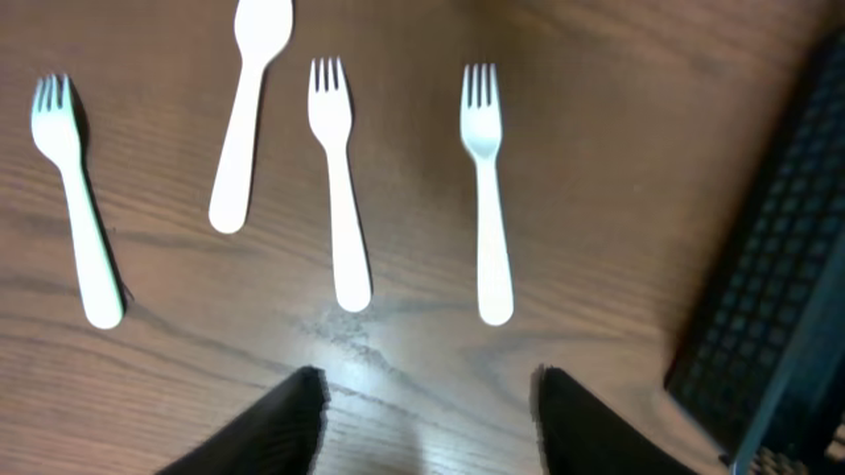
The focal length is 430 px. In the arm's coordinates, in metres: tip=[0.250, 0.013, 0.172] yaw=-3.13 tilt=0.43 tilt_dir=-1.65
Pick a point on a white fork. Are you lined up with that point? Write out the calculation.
White fork: at (54, 123)
Spot straight below the gripper: (412, 281)
Error right in the image ~ -0.217 m
Error up in the image ~ 0.096 m
Image right, in the arm's axes = (cos(yaw), sin(yaw)) = (cos(-3.13), sin(-3.13)) = (-1.000, -0.012)
Image up, in the arm's axes = (-sin(yaw), cos(yaw)) = (0.012, -1.000)
Move = error right * image right + error up * image up = -0.217 * (-1.000, -0.012) + 0.096 * (0.012, -1.000) = (0.218, -0.093) m
Target = tip + move = (0.250, 0.013) + (0.218, -0.093) = (0.468, -0.080) m
Distance to move = sqrt(0.218**2 + (-0.093)**2) = 0.237 m
Lined up (within 0.02 m)? 0.237 >= 0.02, so no
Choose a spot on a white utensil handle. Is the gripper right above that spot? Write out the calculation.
White utensil handle: at (494, 265)
Spot straight below the gripper: (412, 281)
Error right in the image ~ 0.052 m
Error up in the image ~ 0.010 m
Image right, in the arm's axes = (cos(yaw), sin(yaw)) = (cos(-3.13), sin(-3.13)) = (-1.000, -0.012)
Image up, in the arm's axes = (-sin(yaw), cos(yaw)) = (0.012, -1.000)
Move = error right * image right + error up * image up = 0.052 * (-1.000, -0.012) + 0.010 * (0.012, -1.000) = (-0.052, -0.011) m
Target = tip + move = (0.250, 0.013) + (-0.052, -0.011) = (0.198, 0.002) m
Distance to move = sqrt((-0.052)**2 + (-0.011)**2) = 0.053 m
Lined up (within 0.02 m)? 0.053 >= 0.02, so no
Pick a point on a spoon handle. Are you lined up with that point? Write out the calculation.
Spoon handle: at (233, 182)
Spot straight below the gripper: (412, 281)
Error right in the image ~ -0.113 m
Error up in the image ~ 0.061 m
Image right, in the arm's axes = (cos(yaw), sin(yaw)) = (cos(-3.13), sin(-3.13)) = (-1.000, -0.012)
Image up, in the arm's axes = (-sin(yaw), cos(yaw)) = (0.012, -1.000)
Move = error right * image right + error up * image up = -0.113 * (-1.000, -0.012) + 0.061 * (0.012, -1.000) = (0.114, -0.060) m
Target = tip + move = (0.250, 0.013) + (0.114, -0.060) = (0.364, -0.047) m
Distance to move = sqrt(0.114**2 + (-0.060)**2) = 0.129 m
Lined up (within 0.02 m)? 0.129 >= 0.02, so no
